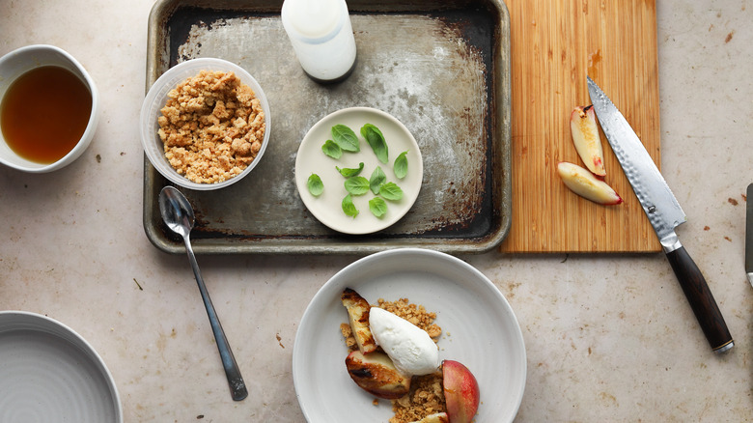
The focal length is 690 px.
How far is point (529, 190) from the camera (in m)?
0.631
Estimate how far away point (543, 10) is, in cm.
63.6
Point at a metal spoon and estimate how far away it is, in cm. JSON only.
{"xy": [182, 227], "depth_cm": 62.0}
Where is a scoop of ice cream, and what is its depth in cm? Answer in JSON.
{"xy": [404, 343], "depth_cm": 57.6}
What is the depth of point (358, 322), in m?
0.600
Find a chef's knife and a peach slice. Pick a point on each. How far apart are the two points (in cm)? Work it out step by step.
Chef's knife: at (661, 214), depth ≈ 62.9 cm
Peach slice: at (587, 139), depth ≈ 62.6 cm
Gap in the image plane ≈ 9.7 cm
Depth gap = 62.9 - 62.6 = 0.3 cm
Total distance = √(gap in the image plane² + depth gap²) = √(9.7² + 0.3²) = 9.7 cm
